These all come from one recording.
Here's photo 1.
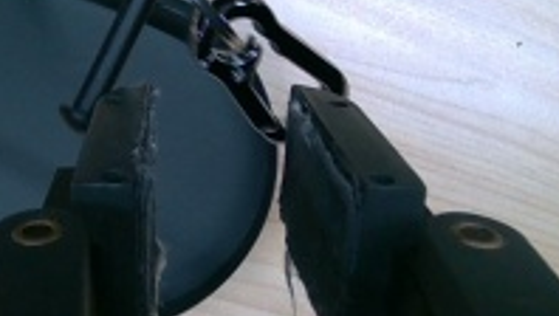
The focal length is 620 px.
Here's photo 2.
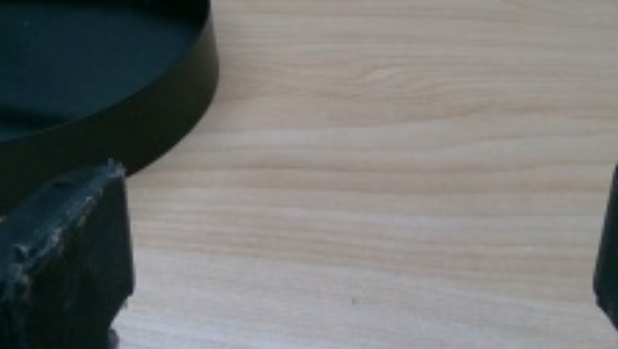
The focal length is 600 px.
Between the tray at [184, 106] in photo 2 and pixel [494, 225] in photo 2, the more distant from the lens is the tray at [184, 106] in photo 2.
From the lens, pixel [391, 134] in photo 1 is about 30 centimetres away.
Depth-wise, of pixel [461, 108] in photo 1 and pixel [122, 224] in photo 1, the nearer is pixel [122, 224] in photo 1.
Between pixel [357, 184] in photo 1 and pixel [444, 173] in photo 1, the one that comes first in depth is pixel [357, 184] in photo 1.
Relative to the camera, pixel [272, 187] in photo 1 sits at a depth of 29 centimetres.
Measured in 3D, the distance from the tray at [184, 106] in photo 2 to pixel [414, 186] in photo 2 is 9 centimetres.
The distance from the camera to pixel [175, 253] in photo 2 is 18 centimetres.
